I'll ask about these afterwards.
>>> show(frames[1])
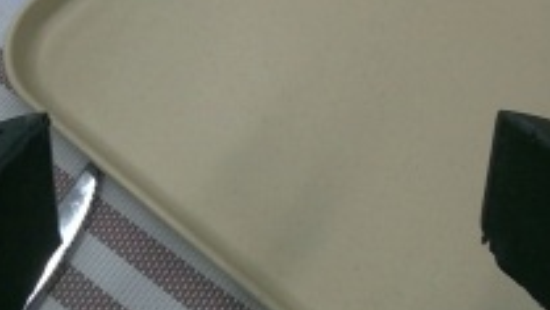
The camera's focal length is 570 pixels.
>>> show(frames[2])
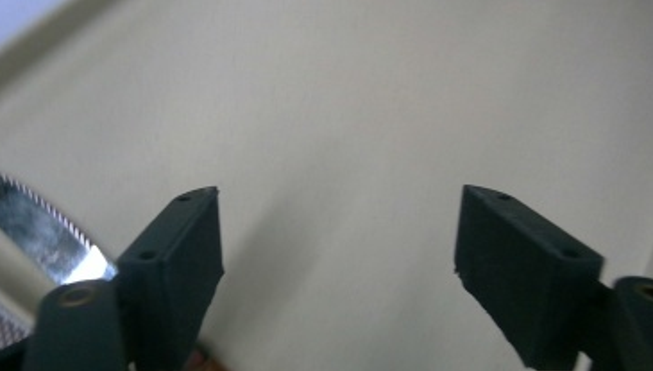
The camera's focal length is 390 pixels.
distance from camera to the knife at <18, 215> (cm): 13.1
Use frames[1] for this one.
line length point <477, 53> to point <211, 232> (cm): 12.6
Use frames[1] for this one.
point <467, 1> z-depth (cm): 24.0
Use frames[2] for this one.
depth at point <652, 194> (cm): 21.0
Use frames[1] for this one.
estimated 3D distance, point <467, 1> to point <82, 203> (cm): 17.3
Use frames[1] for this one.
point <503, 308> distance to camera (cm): 19.2
